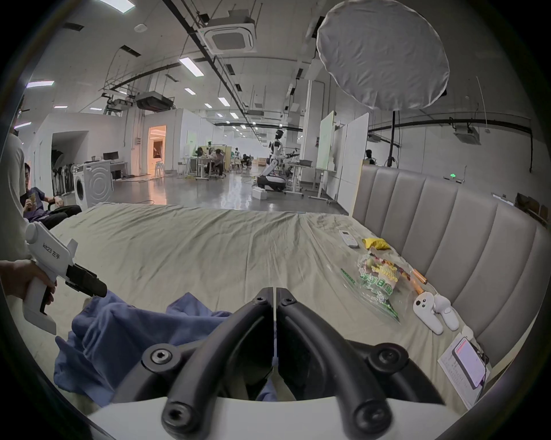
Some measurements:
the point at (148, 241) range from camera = 48.1 cm
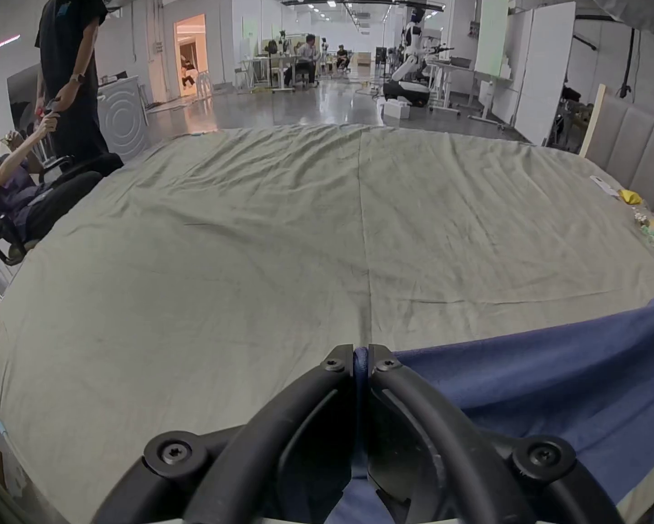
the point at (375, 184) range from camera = 51.1 cm
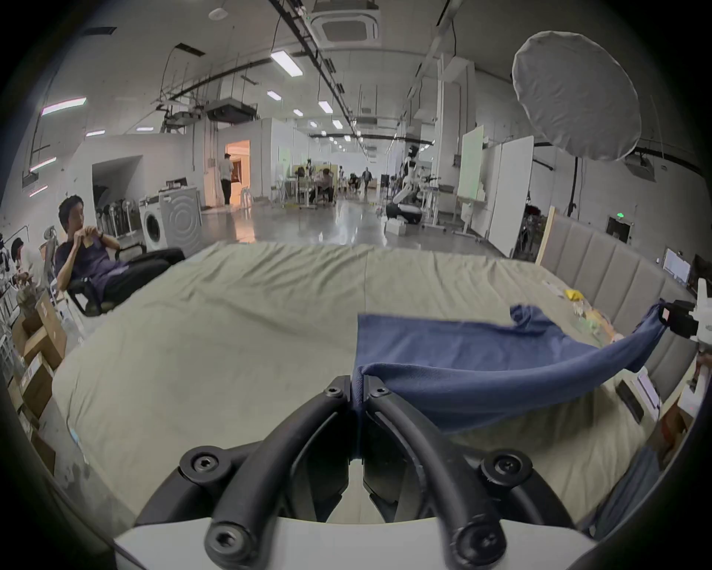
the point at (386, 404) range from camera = 7.6 cm
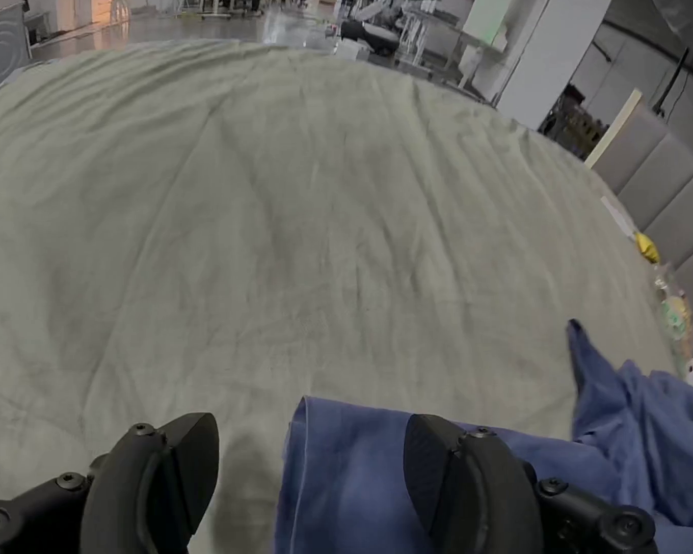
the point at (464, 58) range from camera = 326.9 cm
